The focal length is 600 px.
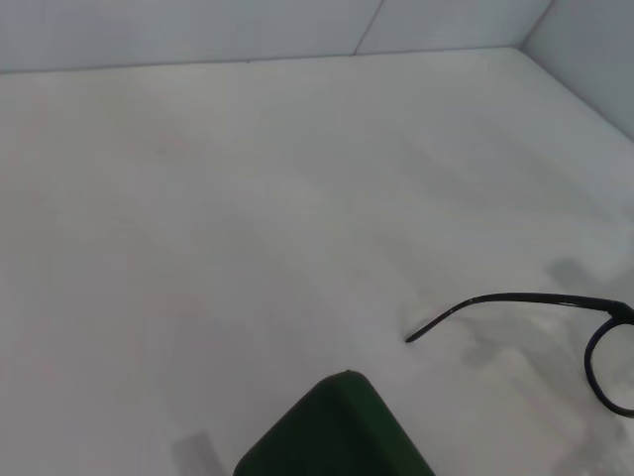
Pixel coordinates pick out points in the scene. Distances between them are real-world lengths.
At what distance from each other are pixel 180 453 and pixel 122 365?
4.6cm

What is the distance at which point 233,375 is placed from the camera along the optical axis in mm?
284

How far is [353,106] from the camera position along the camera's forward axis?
20.34 inches

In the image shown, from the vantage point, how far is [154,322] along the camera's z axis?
28.5 cm

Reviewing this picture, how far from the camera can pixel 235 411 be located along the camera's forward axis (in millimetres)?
272

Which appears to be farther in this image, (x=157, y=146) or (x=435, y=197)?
(x=435, y=197)

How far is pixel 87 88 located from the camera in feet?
1.244

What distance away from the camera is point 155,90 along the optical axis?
1.340 ft

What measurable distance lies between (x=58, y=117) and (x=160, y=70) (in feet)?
0.324

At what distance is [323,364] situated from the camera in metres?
0.311

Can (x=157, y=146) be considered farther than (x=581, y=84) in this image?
No

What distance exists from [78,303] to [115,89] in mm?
172

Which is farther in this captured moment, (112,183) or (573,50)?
(573,50)

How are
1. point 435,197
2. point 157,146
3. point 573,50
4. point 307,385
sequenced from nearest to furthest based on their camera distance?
point 307,385 → point 157,146 → point 435,197 → point 573,50

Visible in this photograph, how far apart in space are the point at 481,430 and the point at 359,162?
8.50 inches

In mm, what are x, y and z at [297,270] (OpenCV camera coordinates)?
(-7, 17, 350)

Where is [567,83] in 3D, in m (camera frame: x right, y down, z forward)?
(0.341, -0.209, 0.811)

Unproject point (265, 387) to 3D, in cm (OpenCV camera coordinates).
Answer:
(-2.1, 7.0, 28.7)

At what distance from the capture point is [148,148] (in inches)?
14.43

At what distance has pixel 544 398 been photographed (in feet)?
1.202

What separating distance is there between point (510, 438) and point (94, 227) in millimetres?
248

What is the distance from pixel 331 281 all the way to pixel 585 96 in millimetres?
604

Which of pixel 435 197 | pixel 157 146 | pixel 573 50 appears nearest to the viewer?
pixel 157 146
